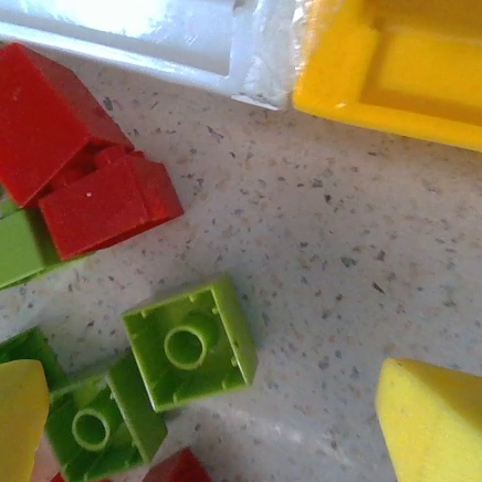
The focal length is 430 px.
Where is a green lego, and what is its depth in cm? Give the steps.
Position in the image: (191, 341)
Edge pixels: (138, 365), (247, 326)
Span in the image = √((247 - 138)² + (365 - 326)²) = 116 px
Real span ≈ 3.6 cm
Distance from the camera = focal length · real span / span in the image = 430 · 3.6 / 116 = 13.3 cm
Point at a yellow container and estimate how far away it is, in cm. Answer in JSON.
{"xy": [431, 45], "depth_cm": 8.7}
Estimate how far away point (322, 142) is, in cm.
13.6
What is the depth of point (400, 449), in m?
0.083
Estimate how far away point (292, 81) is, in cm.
10.0
